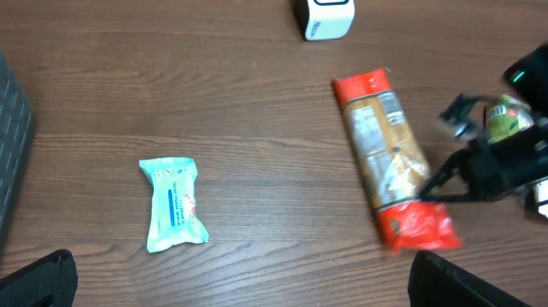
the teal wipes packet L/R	Left
